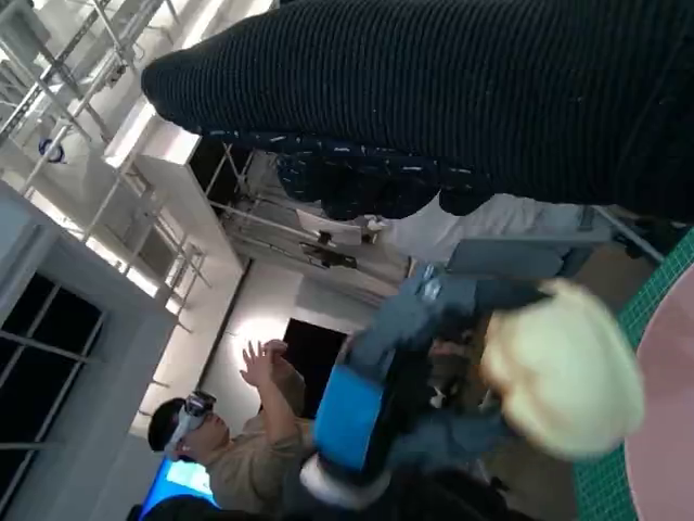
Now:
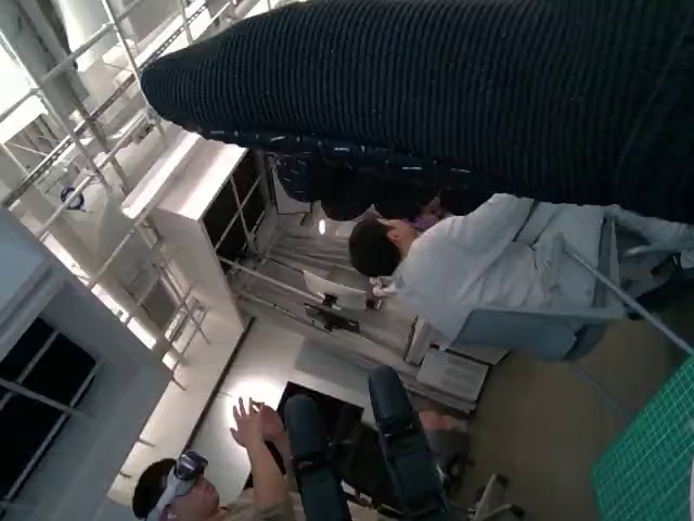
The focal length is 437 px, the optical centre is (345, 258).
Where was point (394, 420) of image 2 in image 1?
moved
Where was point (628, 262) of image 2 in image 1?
hidden
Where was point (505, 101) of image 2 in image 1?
on the gripper
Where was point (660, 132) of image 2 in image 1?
on the gripper
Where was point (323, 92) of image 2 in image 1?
on the gripper
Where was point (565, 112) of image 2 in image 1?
on the gripper
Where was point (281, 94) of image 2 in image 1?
on the gripper
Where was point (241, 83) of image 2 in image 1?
on the gripper
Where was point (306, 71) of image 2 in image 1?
on the gripper
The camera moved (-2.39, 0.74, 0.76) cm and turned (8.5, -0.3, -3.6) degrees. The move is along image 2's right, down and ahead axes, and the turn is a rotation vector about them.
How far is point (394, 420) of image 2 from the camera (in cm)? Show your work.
In image 1: it moved, so can't triangulate
Depth ≈ 12.4 cm
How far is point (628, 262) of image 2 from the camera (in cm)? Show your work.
In image 1: hidden, so can't triangulate
Depth ≈ 125.1 cm
